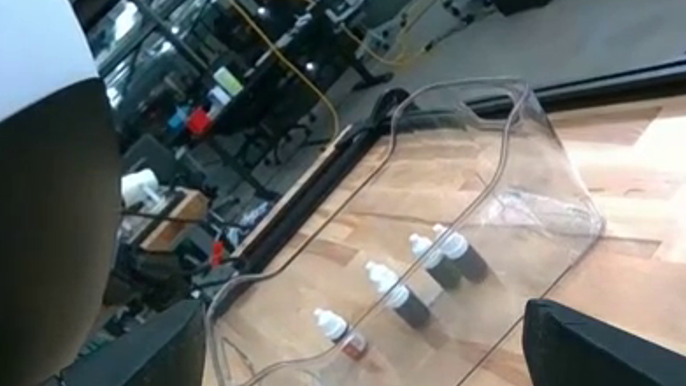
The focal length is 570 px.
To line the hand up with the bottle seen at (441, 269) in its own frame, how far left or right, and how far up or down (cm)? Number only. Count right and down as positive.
(7, 11)
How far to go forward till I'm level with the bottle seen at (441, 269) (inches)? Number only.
11
